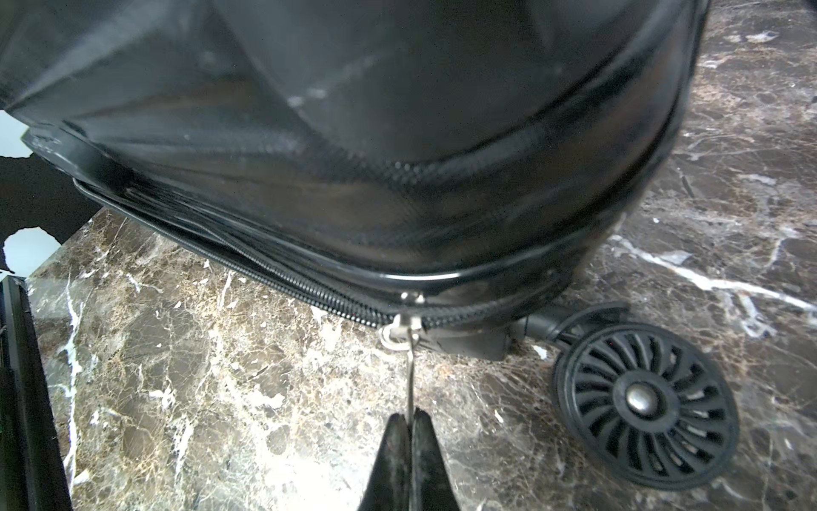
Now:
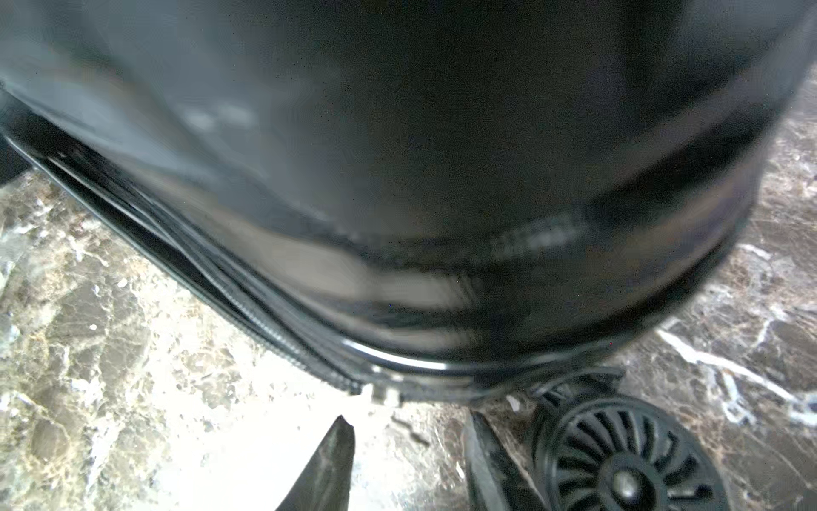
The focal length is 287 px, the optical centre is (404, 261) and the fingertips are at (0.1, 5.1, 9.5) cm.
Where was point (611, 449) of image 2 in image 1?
[622, 369]
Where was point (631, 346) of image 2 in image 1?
[647, 284]
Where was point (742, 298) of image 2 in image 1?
[751, 224]
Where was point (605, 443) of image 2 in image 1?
[616, 364]
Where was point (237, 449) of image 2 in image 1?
[297, 427]
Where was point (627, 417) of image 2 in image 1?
[633, 338]
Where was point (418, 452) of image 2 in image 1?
[459, 406]
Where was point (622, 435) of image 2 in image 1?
[631, 355]
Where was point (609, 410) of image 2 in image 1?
[617, 335]
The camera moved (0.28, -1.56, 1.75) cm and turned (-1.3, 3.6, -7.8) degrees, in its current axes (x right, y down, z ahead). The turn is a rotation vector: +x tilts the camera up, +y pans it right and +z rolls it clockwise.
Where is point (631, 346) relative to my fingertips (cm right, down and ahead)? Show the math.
Match in image 1: (647, 284)
Lens distortion: small, but non-square pixels can throw off triangulation
Estimated depth ≈ 15.0 cm
Right of the camera ≈ 11.9 cm
Down from the camera ≈ 4.2 cm
From the fingertips = (right, down, depth) − fingertips = (11.9, 4.2, 15.0) − (0.1, 5.1, 9.5) = (11.8, -0.9, 5.5) cm
Would closing now pinch that exact spot? no
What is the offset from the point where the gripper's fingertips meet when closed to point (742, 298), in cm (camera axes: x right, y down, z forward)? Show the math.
Match in image 1: (751, 224)
Lens distortion: small, but non-square pixels can throw off triangulation
Estimated depth ≈ 15.1 cm
Right of the camera ≈ 17.9 cm
Down from the camera ≈ 1.8 cm
From the fingertips = (right, down, depth) − fingertips = (17.9, 1.8, 15.1) − (0.1, 5.1, 9.5) = (17.8, -3.3, 5.6) cm
Would closing now pinch that exact spot? no
